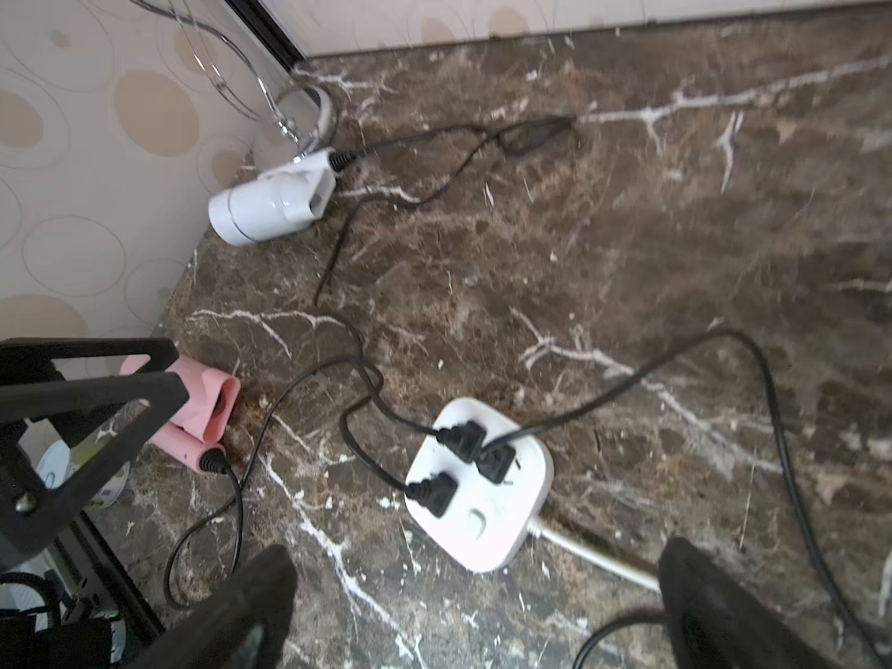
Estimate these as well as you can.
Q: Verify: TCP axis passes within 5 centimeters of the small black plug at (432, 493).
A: no
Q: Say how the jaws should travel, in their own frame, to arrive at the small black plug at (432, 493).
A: left: 3.0 centimeters, down: 11.7 centimeters, forward: 13.3 centimeters
